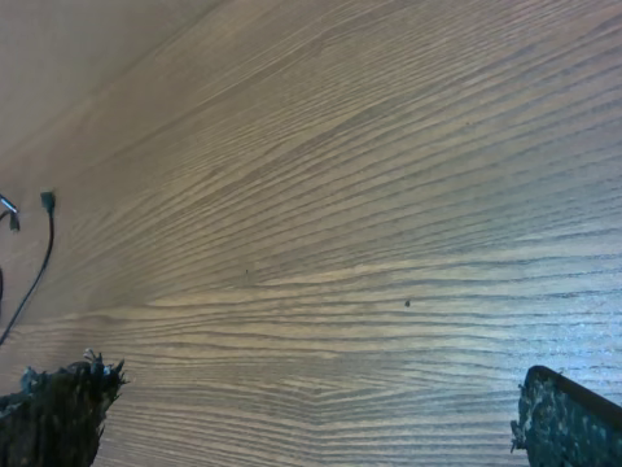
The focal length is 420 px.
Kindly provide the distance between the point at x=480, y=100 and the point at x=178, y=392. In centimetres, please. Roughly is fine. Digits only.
30
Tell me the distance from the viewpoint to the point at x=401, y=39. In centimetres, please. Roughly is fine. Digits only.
31
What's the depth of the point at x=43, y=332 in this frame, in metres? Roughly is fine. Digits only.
0.49
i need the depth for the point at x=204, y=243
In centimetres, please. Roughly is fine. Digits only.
37
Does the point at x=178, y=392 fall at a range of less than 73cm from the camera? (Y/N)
Y
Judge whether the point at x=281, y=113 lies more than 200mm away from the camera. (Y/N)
Y
